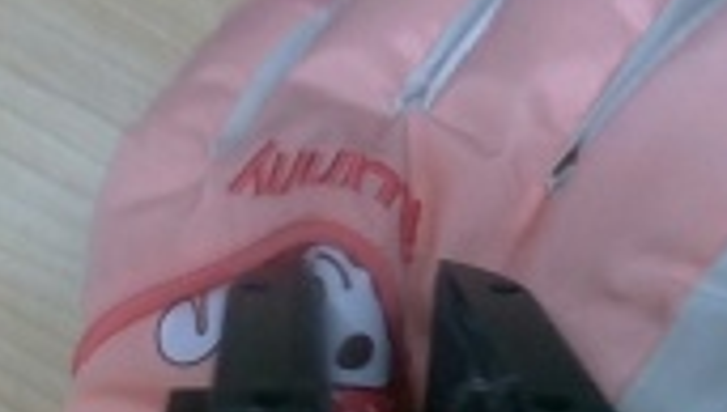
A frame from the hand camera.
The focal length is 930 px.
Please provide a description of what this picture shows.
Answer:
The picture shows a pink padded glove with grey trim, red lettering and a cartoon-like design, lying on a light wood-like surface with dark gripper jaws in front of it.
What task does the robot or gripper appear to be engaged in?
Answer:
The gripper appears to be reaching for or grasping a padded fabric item.
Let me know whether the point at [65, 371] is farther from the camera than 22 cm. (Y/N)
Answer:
N
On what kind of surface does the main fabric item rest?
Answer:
On a light, wood-like surface.
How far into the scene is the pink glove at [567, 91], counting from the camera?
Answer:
approx. 12.4 cm
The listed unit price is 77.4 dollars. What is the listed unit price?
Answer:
The listed unit price is 77.4 dollars.
